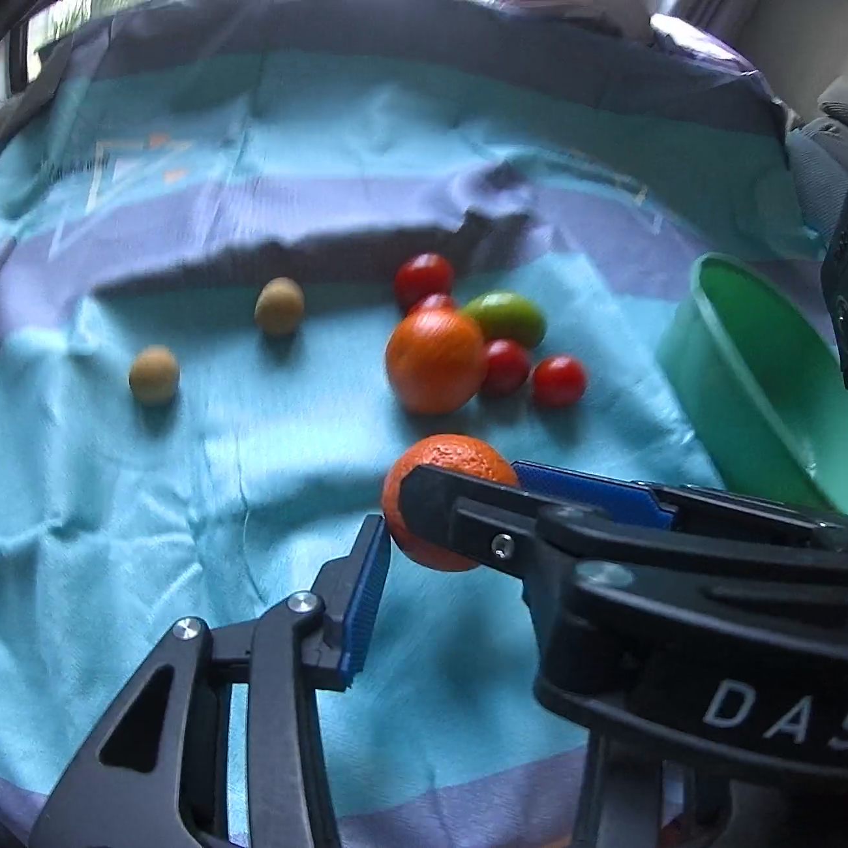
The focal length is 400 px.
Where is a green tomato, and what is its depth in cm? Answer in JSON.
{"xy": [502, 313], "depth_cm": 19.5}
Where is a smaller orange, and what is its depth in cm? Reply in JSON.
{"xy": [437, 348], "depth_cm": 15.7}
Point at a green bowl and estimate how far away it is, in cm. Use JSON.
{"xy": [774, 431], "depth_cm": 12.6}
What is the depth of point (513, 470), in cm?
12.3
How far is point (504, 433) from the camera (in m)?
0.188
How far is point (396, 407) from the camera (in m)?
0.181
